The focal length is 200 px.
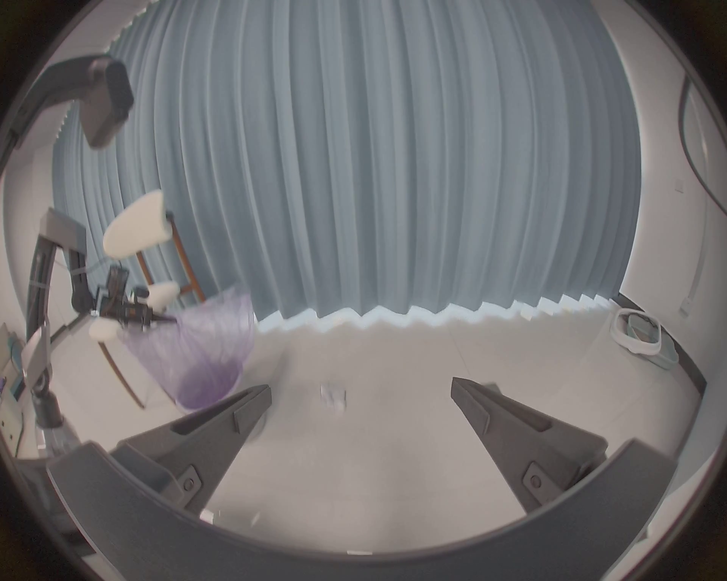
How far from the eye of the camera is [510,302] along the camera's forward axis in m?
1.010

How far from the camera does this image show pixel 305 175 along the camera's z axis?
72.1 centimetres

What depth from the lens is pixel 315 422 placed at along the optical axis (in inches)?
22.24

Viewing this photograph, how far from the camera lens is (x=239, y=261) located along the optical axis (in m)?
0.917

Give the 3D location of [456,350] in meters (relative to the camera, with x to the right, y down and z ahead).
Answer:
(0.413, 0.261, 0.817)

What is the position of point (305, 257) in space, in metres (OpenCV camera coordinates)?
(-0.277, -0.163, 0.891)

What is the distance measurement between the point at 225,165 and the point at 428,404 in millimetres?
1303

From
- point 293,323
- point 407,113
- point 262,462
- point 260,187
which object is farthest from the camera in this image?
point 293,323

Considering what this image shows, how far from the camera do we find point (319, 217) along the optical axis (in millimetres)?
822

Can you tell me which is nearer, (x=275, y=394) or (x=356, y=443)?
(x=356, y=443)

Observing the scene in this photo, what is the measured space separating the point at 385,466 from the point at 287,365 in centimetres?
56.6

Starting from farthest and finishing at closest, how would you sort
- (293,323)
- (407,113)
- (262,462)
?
(293,323), (407,113), (262,462)

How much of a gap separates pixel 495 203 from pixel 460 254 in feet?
0.966

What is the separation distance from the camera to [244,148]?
62.5cm

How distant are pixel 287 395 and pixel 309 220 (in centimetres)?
71.8

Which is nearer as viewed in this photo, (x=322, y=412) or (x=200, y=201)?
(x=322, y=412)

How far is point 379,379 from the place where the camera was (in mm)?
717

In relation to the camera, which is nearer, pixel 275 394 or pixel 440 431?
pixel 440 431

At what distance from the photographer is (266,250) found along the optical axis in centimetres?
87.4

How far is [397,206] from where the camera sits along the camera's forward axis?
2.555 ft

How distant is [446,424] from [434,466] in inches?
5.80

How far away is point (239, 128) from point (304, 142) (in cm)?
29.4

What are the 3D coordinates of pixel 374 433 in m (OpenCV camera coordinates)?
(0.030, 0.435, 0.526)
